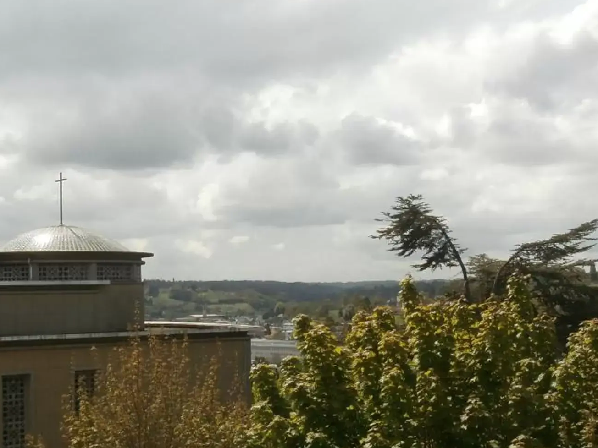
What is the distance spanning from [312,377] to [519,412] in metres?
3.22

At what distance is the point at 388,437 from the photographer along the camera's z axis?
12891 millimetres

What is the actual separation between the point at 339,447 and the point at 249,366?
2030cm

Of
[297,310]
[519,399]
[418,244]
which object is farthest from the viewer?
[418,244]

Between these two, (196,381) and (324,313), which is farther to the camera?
(196,381)

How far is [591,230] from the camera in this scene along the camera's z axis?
107 feet

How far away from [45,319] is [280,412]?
1886 cm

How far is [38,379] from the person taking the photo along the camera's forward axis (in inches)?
1142

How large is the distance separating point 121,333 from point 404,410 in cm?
1911

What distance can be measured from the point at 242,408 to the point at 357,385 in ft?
31.9

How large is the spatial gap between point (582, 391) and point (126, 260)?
28242 mm

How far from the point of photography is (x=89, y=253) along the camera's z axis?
124 ft

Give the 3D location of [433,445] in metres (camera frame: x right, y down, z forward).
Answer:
(1.70, 2.80, 12.86)

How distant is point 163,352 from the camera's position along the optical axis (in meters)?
23.5

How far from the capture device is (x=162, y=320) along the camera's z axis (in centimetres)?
4274

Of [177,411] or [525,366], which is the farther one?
[177,411]

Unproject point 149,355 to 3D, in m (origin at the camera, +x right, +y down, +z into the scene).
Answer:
(-3.40, 3.01, 23.41)

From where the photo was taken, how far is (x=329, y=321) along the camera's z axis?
1784 cm

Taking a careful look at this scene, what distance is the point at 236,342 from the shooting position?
1320 inches

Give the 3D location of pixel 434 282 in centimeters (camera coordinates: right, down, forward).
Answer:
(478, 208, 3600)

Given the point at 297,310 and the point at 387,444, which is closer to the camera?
the point at 387,444

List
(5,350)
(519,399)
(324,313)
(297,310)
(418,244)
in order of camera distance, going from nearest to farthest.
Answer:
(519,399)
(297,310)
(324,313)
(5,350)
(418,244)

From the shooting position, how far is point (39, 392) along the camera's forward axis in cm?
2901
